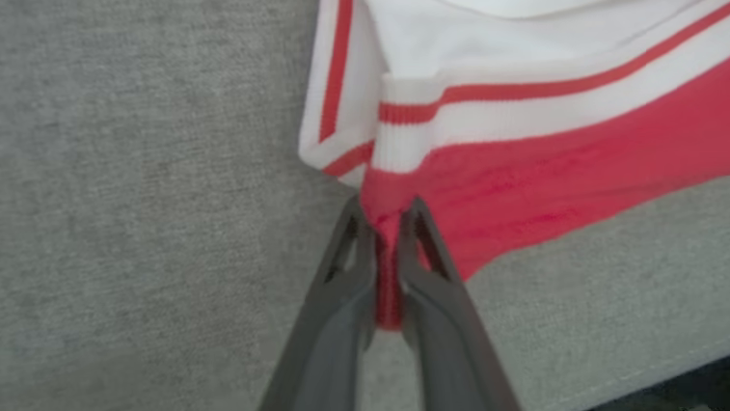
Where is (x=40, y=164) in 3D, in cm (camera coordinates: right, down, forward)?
(-7.4, -0.9, 11.1)

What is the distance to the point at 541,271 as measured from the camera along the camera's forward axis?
0.450ft

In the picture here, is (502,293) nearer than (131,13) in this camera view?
No

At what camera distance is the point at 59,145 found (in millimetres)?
112

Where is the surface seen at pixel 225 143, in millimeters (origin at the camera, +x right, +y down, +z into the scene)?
(-34, -16, 118)

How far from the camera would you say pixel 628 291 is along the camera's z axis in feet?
0.476

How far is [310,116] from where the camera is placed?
4.65 inches

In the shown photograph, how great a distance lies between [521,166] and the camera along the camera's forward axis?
0.418 ft

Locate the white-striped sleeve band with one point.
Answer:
[602,86]

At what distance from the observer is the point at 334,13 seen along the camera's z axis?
0.117m

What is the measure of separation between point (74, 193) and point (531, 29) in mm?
118

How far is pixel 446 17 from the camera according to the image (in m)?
0.111

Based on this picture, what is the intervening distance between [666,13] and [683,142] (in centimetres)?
3.9

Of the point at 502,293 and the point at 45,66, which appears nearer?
the point at 45,66

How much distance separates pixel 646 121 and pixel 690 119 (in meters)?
0.018

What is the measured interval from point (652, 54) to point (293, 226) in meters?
0.109

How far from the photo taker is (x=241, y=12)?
4.59 inches
